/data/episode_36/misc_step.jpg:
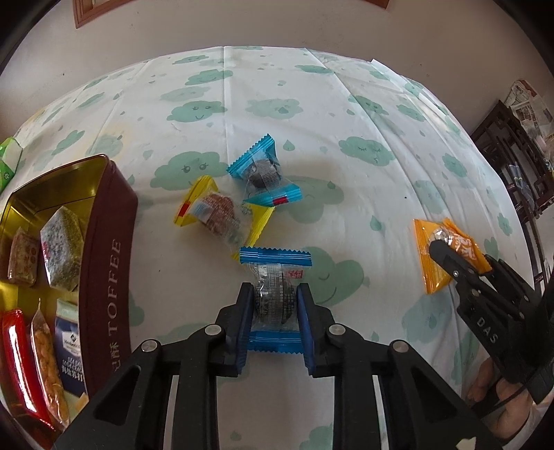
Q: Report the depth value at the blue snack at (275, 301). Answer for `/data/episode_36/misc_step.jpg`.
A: 108 mm
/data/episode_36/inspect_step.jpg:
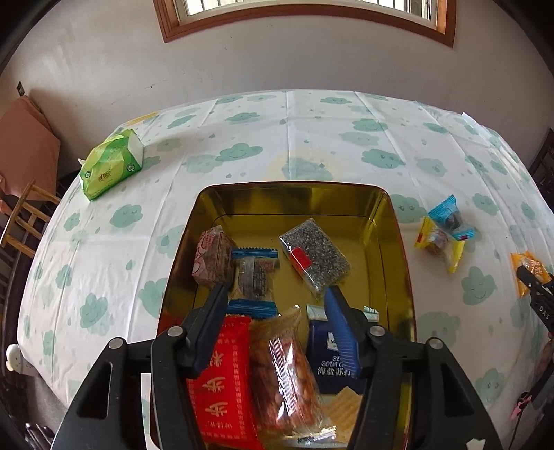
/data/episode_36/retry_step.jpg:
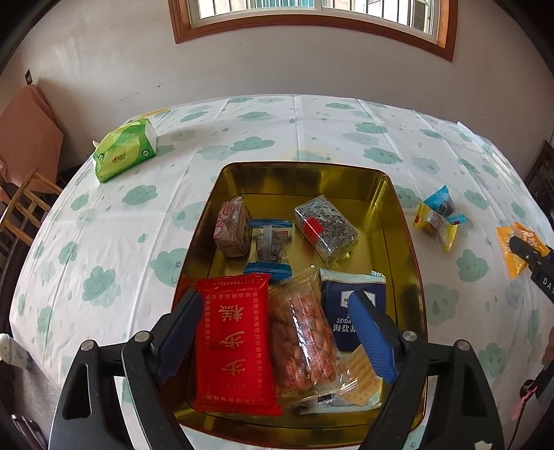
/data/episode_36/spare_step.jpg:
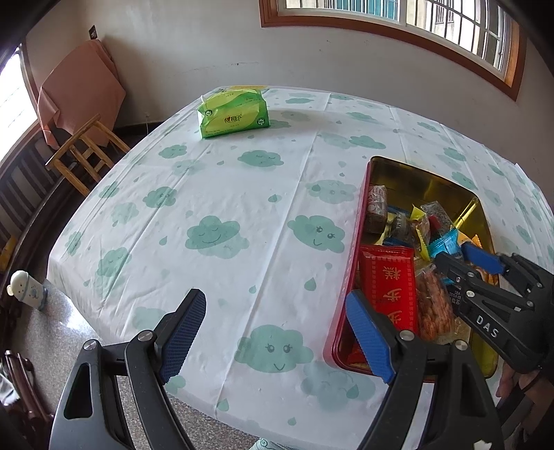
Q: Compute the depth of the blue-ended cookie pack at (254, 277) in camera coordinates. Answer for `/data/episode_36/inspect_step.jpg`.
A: 170 mm
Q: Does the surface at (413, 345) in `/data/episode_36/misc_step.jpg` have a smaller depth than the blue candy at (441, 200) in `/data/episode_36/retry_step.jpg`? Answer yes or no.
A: Yes
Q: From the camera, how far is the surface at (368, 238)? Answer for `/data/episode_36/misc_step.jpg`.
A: 158 mm
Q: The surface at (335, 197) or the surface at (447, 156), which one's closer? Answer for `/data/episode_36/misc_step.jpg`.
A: The surface at (335, 197)
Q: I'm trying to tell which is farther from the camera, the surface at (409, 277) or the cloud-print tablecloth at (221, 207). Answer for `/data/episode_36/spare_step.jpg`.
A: The cloud-print tablecloth at (221, 207)
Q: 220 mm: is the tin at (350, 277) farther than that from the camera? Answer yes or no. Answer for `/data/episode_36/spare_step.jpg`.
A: No
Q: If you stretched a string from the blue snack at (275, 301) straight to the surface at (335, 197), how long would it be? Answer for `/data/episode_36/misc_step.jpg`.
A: 103 mm
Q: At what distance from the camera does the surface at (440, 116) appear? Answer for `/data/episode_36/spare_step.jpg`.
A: 791 mm
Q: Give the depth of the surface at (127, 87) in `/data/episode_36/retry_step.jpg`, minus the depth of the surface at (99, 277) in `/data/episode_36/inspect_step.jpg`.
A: 686 mm
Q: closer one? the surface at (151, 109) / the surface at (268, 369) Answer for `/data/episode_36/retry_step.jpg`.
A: The surface at (268, 369)
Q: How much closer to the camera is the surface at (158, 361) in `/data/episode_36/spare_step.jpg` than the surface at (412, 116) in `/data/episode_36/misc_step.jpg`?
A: 207 mm
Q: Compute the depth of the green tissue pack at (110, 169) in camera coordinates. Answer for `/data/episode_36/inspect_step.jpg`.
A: 276 mm
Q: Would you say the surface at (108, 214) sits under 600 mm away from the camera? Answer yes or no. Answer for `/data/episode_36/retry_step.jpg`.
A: Yes
